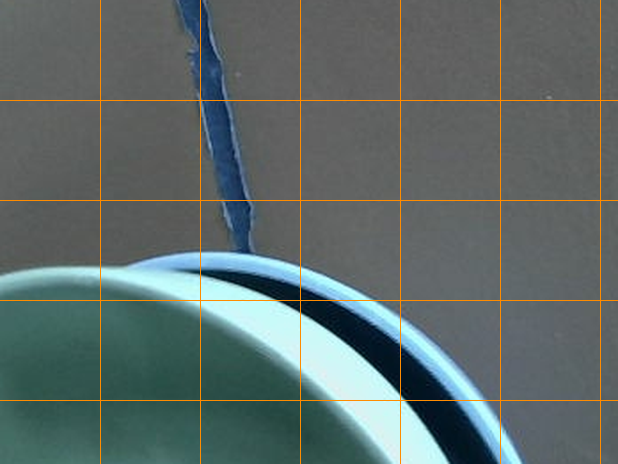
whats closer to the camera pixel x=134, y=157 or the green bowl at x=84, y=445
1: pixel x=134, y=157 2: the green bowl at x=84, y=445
2: the green bowl at x=84, y=445
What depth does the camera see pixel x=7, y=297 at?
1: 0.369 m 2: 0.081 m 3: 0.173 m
3: 0.173 m
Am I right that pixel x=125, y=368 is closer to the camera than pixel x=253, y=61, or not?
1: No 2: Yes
2: Yes
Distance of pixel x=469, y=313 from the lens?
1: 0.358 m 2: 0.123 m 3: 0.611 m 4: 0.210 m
4: 0.210 m
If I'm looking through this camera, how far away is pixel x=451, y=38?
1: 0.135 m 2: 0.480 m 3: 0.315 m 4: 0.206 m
4: 0.206 m
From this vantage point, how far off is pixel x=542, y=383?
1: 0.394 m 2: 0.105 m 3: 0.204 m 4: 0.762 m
3: 0.204 m
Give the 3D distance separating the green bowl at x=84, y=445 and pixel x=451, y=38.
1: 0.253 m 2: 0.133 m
2: 0.133 m
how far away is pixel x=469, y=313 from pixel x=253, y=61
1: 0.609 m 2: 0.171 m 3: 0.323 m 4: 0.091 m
4: 0.091 m
